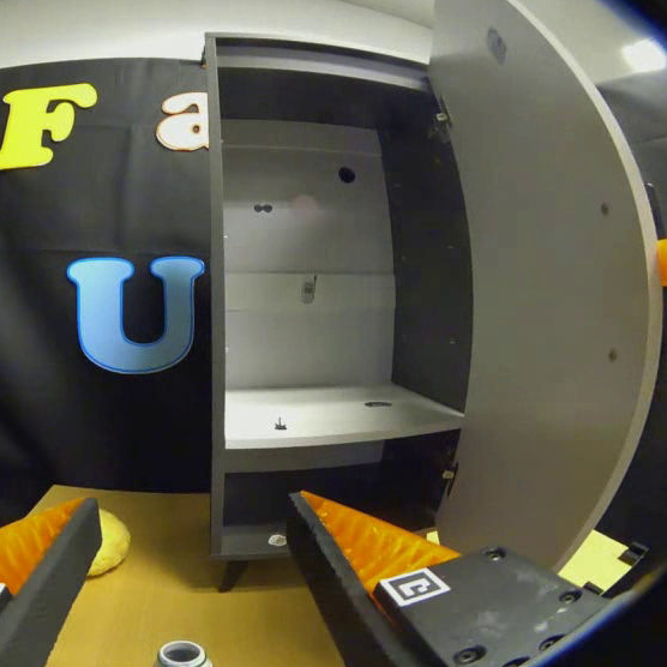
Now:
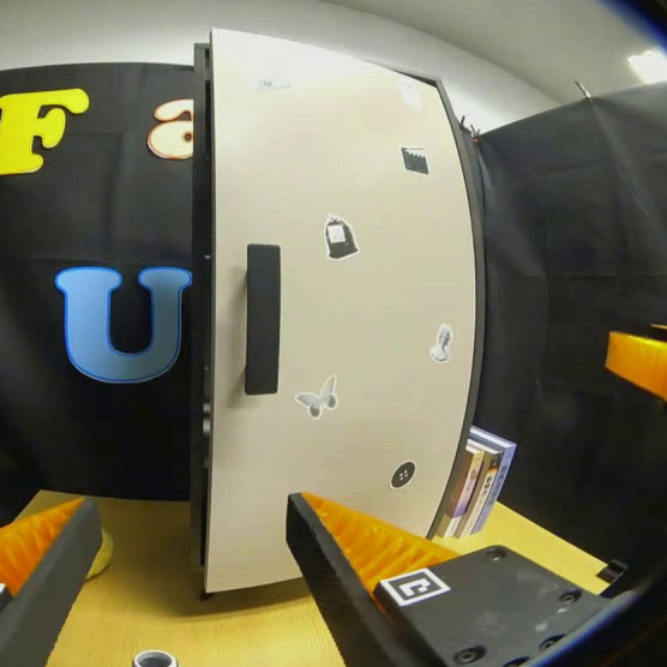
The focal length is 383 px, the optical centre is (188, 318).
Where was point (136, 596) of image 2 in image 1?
[159, 586]
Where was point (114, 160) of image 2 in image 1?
[123, 152]
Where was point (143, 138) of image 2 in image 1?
[151, 130]
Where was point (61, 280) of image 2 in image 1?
[73, 271]
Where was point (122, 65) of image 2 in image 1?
[128, 60]
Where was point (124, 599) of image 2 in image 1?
[146, 588]
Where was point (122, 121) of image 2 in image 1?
[130, 114]
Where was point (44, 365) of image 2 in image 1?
[58, 358]
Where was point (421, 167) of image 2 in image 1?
moved
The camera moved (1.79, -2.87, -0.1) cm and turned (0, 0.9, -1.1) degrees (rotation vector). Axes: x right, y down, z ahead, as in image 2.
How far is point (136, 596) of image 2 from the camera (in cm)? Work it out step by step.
Match in image 1: (159, 586)
Lens distortion: too large to triangulate
Estimated depth ~ 46.8 cm
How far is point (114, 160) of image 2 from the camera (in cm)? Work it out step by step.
Match in image 1: (123, 152)
Lens distortion: too large to triangulate
Estimated depth ~ 86.8 cm
